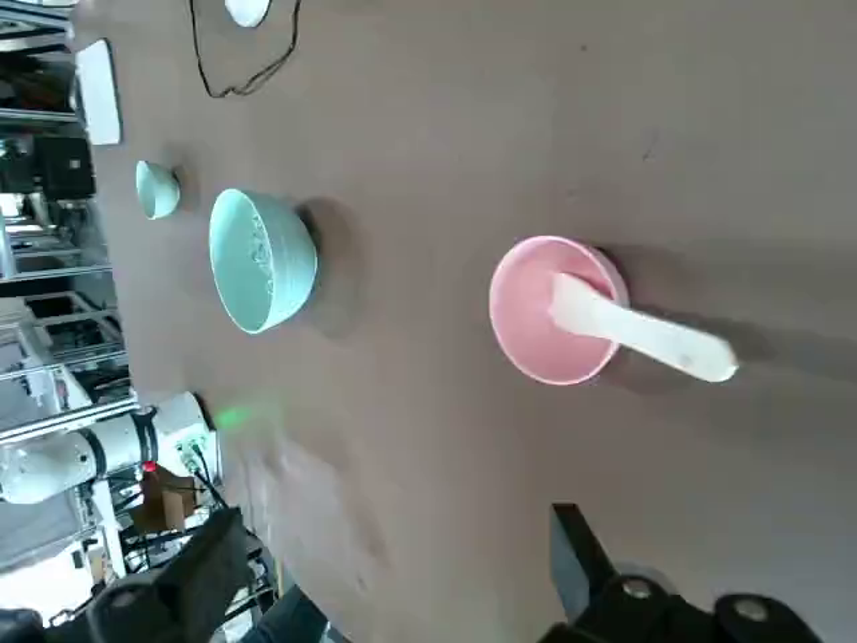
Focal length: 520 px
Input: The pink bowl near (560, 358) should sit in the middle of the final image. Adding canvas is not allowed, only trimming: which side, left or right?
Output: left
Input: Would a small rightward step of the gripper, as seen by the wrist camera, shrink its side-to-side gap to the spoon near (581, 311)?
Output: yes
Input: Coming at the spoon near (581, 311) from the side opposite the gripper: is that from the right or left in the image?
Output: right
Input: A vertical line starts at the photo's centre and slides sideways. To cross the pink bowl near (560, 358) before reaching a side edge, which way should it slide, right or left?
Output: right
